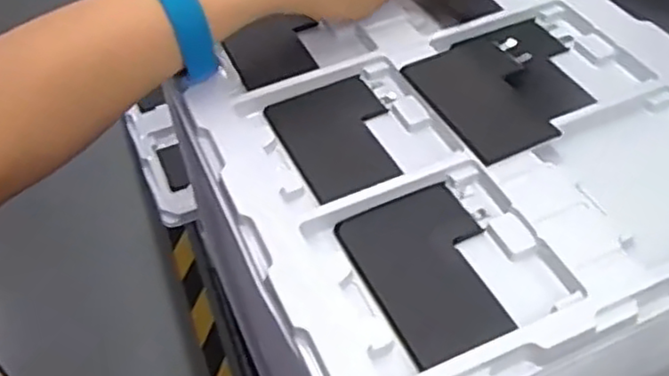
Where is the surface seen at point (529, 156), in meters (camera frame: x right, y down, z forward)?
(0.102, -0.017, 0.354)

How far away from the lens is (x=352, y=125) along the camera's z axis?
38.5cm

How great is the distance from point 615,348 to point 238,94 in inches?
9.46

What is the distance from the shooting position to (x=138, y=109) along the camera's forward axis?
739 mm

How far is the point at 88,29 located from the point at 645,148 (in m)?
0.300

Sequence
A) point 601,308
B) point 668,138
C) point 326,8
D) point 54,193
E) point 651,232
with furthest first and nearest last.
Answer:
1. point 54,193
2. point 326,8
3. point 668,138
4. point 651,232
5. point 601,308

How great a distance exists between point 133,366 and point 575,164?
876 millimetres

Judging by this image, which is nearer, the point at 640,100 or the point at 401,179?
the point at 401,179

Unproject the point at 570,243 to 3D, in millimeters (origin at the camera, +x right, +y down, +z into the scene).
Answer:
(109, 26, 313)

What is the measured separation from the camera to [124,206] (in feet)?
3.272

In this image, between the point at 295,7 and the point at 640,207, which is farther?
the point at 295,7

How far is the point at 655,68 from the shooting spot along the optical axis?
395mm

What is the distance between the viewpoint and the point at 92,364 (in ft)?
3.168

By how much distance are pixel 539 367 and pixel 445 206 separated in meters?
0.090

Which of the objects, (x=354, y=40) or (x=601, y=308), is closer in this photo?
(x=601, y=308)

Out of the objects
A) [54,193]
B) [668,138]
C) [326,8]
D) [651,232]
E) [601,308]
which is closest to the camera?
[601,308]

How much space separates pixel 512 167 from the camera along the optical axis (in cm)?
34.7

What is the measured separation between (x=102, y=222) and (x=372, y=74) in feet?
2.281

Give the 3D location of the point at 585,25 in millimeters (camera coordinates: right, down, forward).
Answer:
(160, -104, 430)

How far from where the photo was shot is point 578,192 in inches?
13.38

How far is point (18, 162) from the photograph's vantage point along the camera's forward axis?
33.0cm

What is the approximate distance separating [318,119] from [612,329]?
193 millimetres

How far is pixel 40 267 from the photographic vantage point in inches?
36.58
